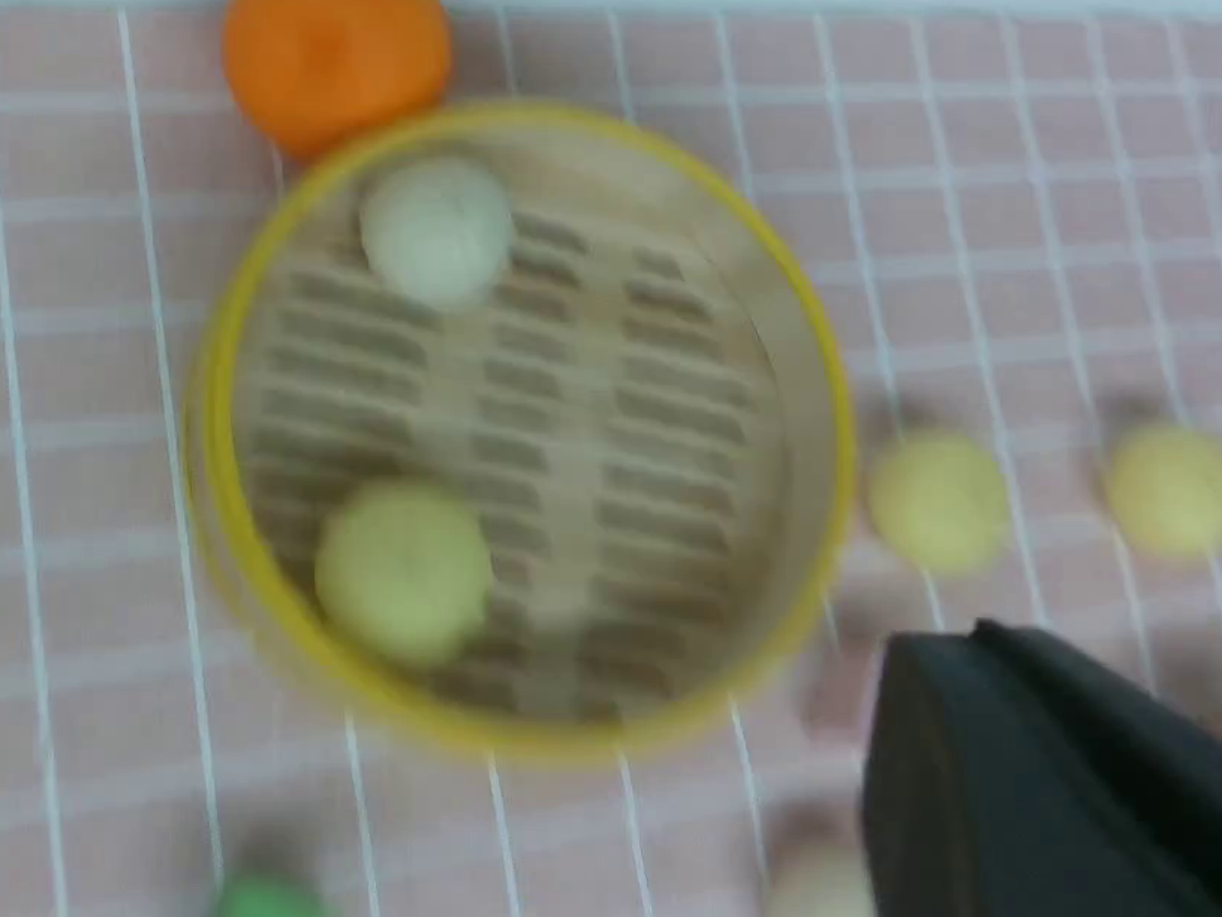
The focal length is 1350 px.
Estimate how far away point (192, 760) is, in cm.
43.9
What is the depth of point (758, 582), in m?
0.46
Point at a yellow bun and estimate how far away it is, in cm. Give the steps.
Pixel: (403, 567)
Endpoints: (387, 660), (420, 482)
Apparent span = sqrt((420 - 387)^2 + (660 - 482)^2) = 181 px
Physical span ≈ 5.4 cm
Depth = focal length * physical span / apparent span = 1350 * 5.4 / 181 = 40.3 cm
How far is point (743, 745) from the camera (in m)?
0.50
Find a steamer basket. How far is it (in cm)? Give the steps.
Pixel: (623, 402)
Endpoints: (224, 300), (835, 567)
Apparent span = sqrt((835 - 224)^2 + (567 - 300)^2) = 667 px
Physical span ≈ 21.2 cm
Depth = focal length * physical span / apparent span = 1350 * 21.2 / 667 = 42.9 cm
